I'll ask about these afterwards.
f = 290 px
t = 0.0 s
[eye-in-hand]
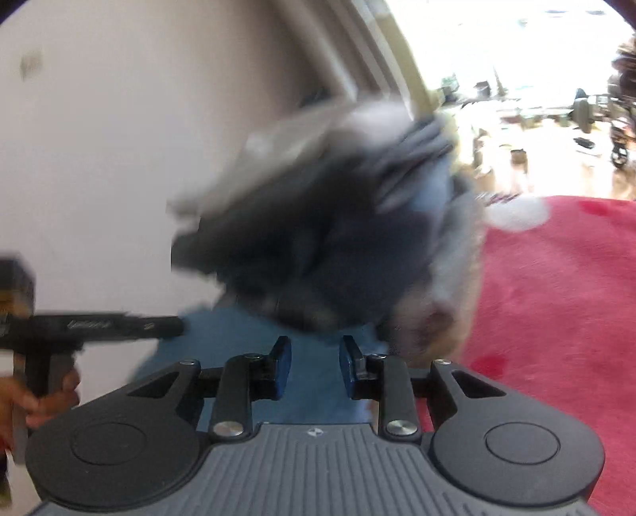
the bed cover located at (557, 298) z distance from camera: 8.1 inches.
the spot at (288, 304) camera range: 6.9 inches.
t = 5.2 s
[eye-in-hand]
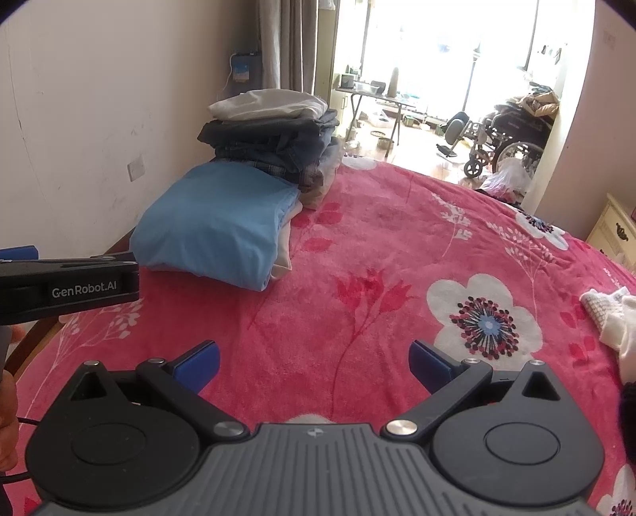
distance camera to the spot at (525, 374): 2.7 inches.
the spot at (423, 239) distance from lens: 18.9 inches.
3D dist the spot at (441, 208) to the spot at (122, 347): 23.3 inches.
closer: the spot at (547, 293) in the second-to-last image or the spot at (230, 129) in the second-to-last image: The spot at (547, 293) in the second-to-last image.
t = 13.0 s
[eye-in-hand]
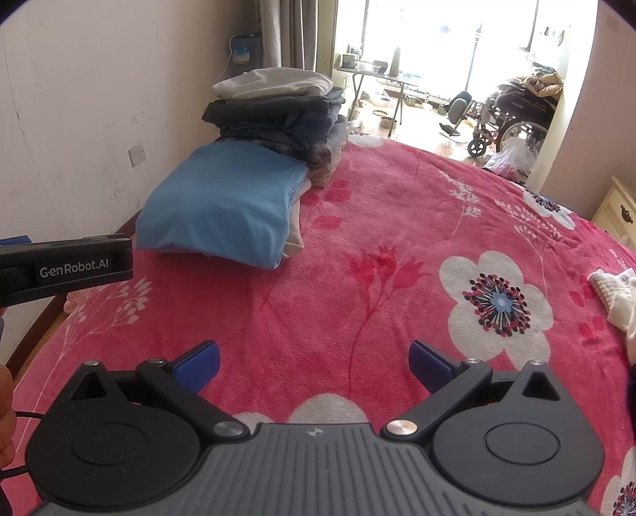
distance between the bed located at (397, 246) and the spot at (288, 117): 10.1 inches.
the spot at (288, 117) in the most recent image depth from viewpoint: 16.3 inches.
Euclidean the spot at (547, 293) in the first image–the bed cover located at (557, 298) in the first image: 0.5 inches.
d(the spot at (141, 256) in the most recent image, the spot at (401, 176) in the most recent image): 18.7 inches.
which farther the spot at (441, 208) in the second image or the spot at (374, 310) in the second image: The spot at (441, 208) in the second image.
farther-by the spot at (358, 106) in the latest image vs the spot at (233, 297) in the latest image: 77.7 inches.
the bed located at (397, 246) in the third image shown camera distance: 16.0 inches.
